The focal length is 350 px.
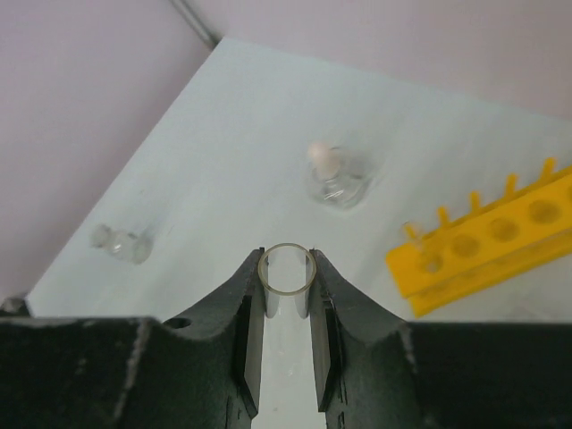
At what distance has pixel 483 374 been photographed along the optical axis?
0.03 meters

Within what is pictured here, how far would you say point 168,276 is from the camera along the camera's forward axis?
563 mm

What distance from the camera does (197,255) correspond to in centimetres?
55.2

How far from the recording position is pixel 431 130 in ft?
1.49

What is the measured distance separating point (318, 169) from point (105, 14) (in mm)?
551

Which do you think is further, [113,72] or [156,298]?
[113,72]

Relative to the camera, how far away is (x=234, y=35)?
731 mm

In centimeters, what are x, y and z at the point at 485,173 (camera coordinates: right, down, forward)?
(22.6, -5.0, 40.0)

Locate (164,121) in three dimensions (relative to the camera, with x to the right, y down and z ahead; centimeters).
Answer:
(-27.1, -20.6, 74.8)

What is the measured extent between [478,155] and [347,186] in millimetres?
158

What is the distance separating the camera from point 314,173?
436 mm

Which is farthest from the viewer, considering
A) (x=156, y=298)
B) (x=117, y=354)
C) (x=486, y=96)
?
(x=156, y=298)

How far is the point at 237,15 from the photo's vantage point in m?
0.64

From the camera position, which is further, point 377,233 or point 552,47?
point 377,233

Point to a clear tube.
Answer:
[286,299]

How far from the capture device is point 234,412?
0.207 ft

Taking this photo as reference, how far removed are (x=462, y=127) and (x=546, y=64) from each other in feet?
0.36

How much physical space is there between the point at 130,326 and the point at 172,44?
0.85 metres
